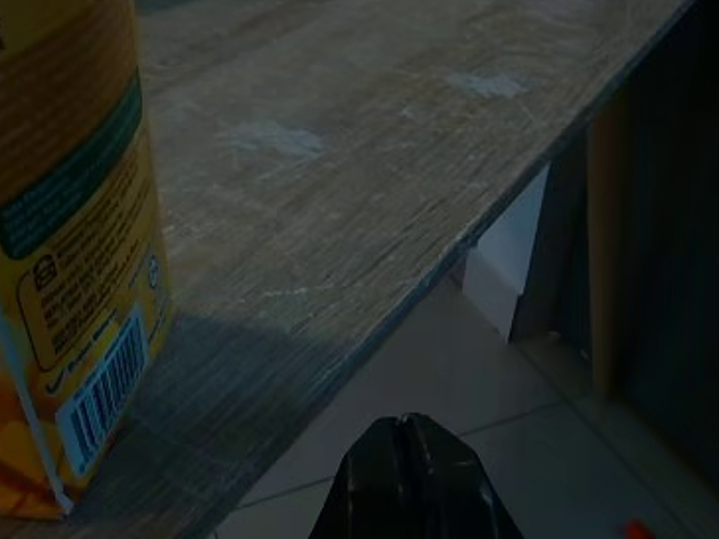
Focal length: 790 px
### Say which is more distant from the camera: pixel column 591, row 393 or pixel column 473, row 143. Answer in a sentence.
Looking at pixel column 591, row 393 and pixel column 473, row 143, the one further back is pixel column 591, row 393.

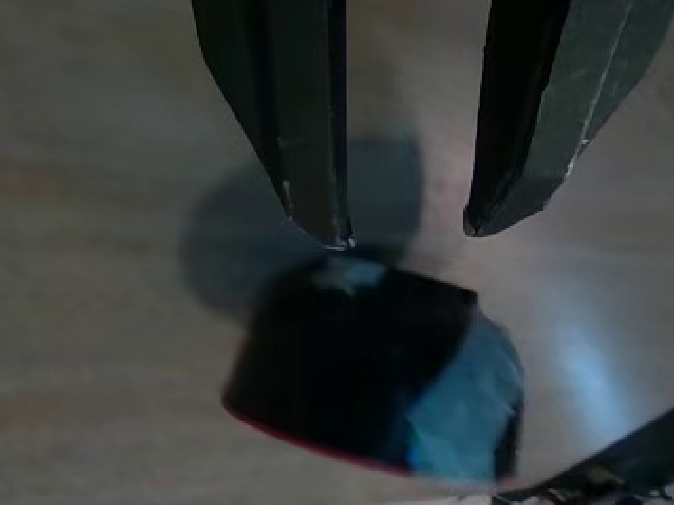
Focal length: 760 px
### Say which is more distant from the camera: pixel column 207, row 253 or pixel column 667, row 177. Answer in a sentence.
Looking at pixel column 207, row 253 and pixel column 667, row 177, the one further back is pixel column 667, row 177.

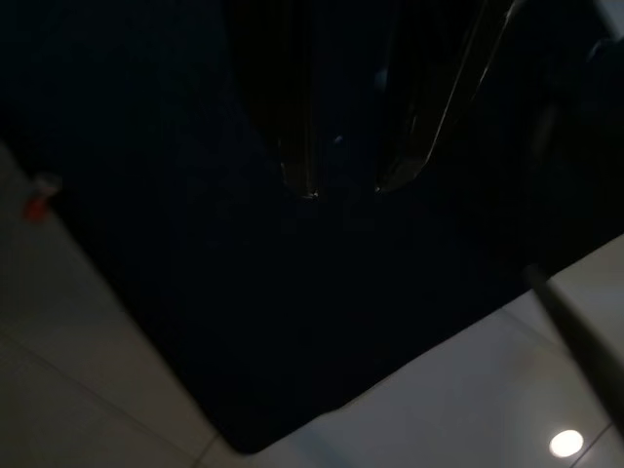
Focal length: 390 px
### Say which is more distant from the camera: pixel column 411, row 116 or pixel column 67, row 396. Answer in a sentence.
Looking at pixel column 411, row 116 and pixel column 67, row 396, the one further back is pixel column 67, row 396.

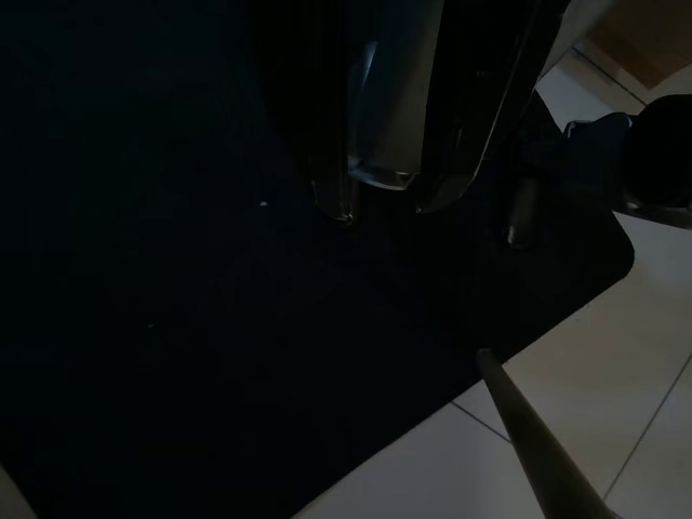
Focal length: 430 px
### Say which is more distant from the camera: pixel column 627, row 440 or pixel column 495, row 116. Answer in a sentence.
Looking at pixel column 627, row 440 and pixel column 495, row 116, the one further back is pixel column 627, row 440.

